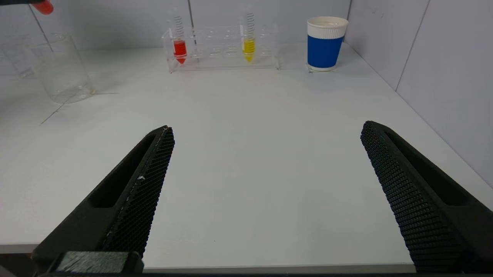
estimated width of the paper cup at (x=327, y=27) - 63 mm
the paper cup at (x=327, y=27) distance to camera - 453 mm
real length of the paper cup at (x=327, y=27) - 109 mm
